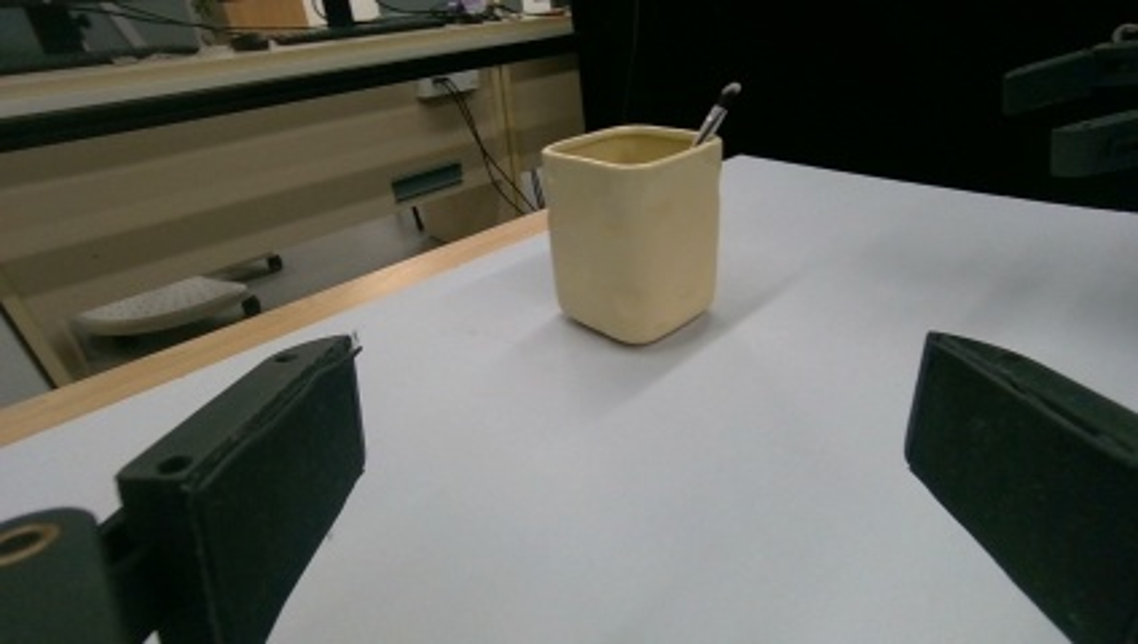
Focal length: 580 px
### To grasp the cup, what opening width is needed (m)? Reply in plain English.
0.097 m or so.

